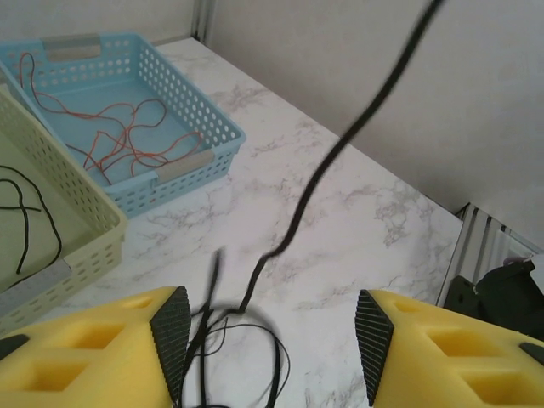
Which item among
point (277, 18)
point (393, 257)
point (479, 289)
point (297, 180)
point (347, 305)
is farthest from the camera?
point (277, 18)

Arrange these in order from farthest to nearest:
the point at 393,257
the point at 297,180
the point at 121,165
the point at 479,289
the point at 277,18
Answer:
1. the point at 277,18
2. the point at 297,180
3. the point at 393,257
4. the point at 121,165
5. the point at 479,289

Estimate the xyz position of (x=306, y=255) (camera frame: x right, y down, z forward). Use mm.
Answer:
(50, 72, 461)

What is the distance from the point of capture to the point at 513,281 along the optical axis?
13.52 inches

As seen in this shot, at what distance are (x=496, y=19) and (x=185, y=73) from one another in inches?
21.18

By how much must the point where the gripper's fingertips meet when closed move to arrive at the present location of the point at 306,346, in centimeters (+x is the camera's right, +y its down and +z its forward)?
(4.0, 13.4, 28.4)

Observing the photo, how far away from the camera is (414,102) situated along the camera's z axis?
62.6cm

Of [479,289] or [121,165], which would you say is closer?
[479,289]

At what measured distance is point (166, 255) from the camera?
0.399 m

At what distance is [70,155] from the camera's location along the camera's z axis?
0.346m

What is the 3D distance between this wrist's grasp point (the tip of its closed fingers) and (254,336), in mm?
298

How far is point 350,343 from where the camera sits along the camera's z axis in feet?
1.300

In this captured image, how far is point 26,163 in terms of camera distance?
0.415 meters

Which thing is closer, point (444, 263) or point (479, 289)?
point (479, 289)

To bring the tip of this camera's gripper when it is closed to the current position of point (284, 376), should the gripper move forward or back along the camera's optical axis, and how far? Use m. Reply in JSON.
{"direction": "forward", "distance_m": 0.255}

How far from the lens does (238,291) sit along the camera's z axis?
0.397m

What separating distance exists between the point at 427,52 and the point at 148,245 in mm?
553

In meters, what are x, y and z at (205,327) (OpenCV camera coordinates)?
(-0.071, 0.135, 0.359)

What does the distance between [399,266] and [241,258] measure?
0.245 metres

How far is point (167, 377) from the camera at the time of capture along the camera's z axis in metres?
0.079

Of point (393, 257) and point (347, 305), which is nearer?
point (347, 305)

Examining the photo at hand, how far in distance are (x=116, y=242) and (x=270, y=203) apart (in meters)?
0.236

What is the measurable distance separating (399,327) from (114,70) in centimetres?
61.7

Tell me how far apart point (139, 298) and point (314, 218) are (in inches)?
17.36

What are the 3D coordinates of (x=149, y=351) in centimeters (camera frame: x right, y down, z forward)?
(-2.5, 3.1, 6.8)

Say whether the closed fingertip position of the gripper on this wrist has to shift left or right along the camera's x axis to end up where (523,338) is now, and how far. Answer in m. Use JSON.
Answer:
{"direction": "right", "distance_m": 0.050}

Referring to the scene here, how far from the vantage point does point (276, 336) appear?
1.233 feet
